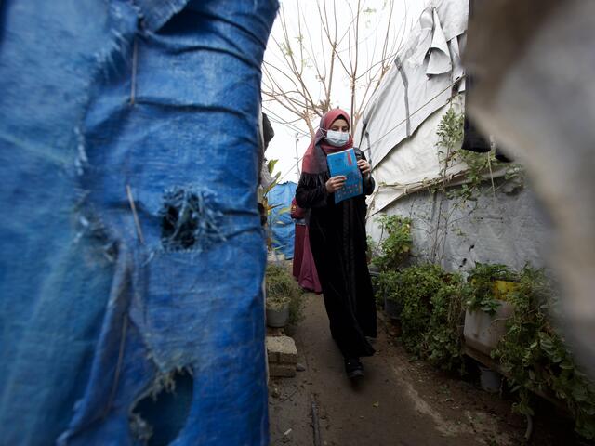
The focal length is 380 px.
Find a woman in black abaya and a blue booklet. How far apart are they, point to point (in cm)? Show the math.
Woman in black abaya: at (340, 241), depth ~ 250.6 cm
Blue booklet: at (347, 170), depth ~ 227.2 cm
Difference in the image plane ~ 43.1 cm
Depth difference = 250.6 - 227.2 = 23.4 cm
Distance = sqrt(difference in the image plane**2 + depth difference**2) = sqrt(43.1**2 + 23.4**2) = 49.0 cm
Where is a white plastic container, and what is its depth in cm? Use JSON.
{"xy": [486, 328], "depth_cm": 209.9}
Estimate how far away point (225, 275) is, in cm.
103.8
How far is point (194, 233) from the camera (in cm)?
102.8
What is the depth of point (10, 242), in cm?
93.2
